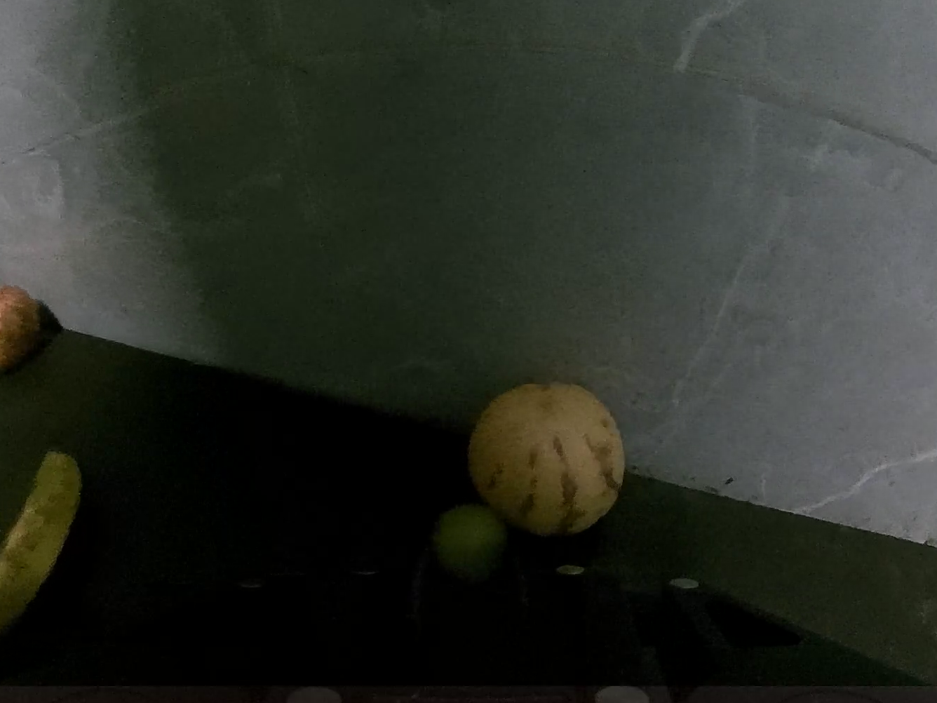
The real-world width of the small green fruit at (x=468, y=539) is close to 20 mm.
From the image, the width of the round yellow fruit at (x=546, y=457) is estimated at 49 mm.
